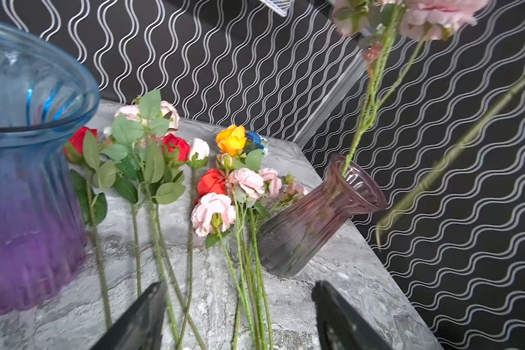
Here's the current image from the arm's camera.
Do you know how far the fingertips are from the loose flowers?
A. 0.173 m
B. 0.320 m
B. 0.320 m
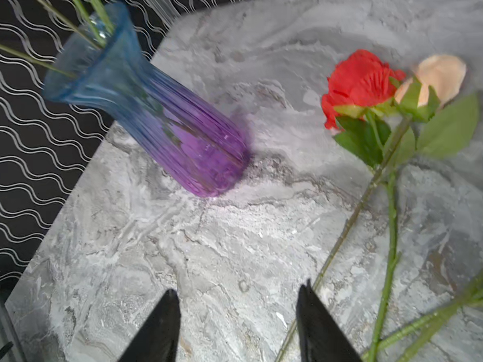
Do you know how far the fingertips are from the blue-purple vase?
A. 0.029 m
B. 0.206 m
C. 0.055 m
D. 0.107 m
B. 0.206 m
